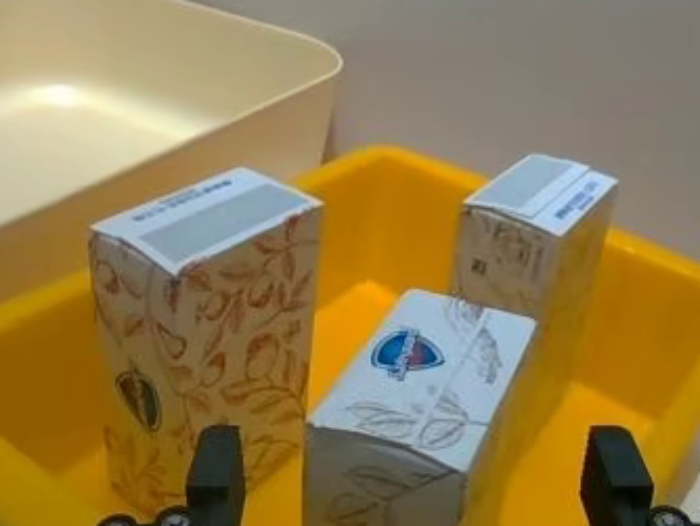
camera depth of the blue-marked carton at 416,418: 0.166 m
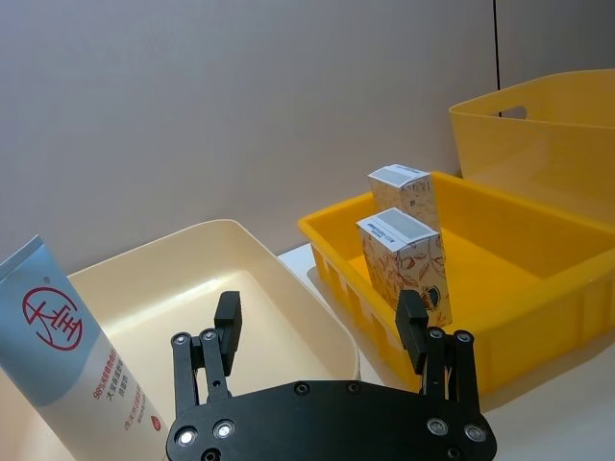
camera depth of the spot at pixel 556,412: 0.230 m
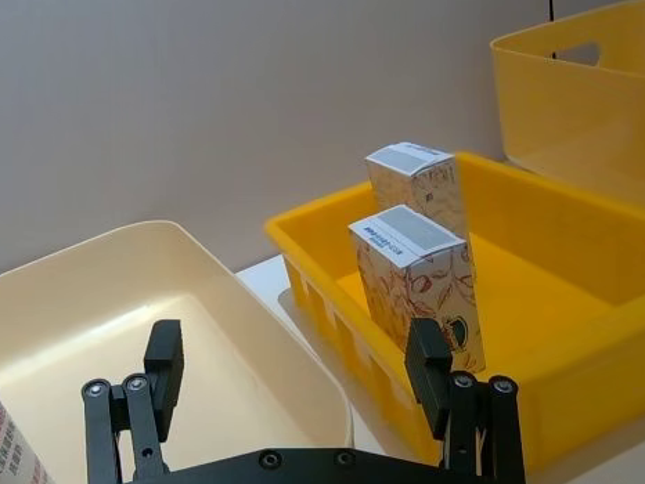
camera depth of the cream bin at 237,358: 0.378 m
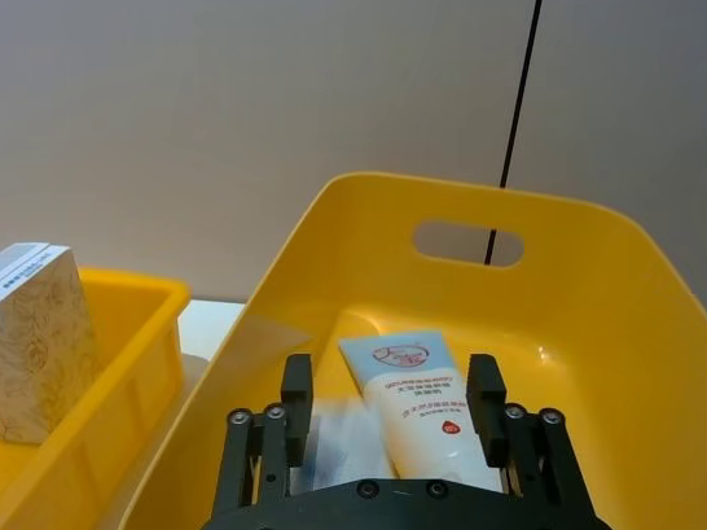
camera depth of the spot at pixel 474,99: 0.355 m
